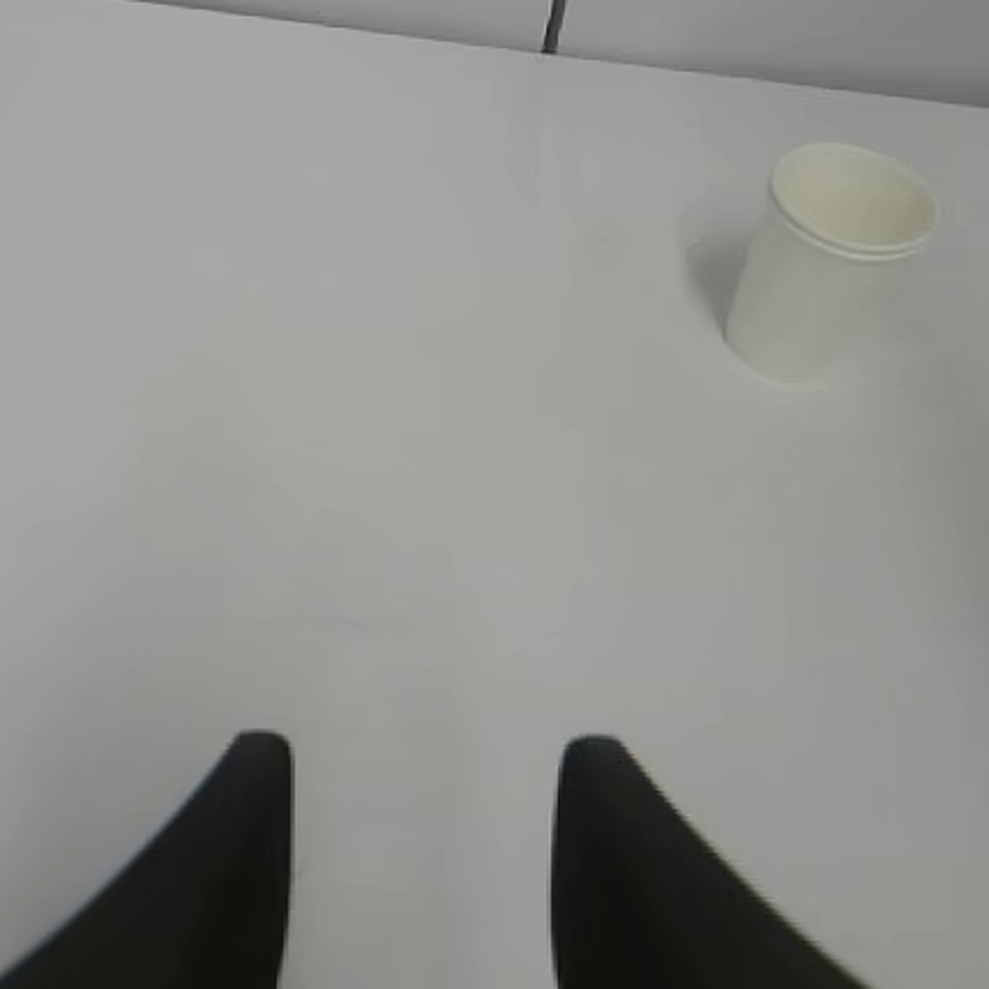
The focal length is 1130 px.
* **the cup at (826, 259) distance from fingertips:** 0.398 m
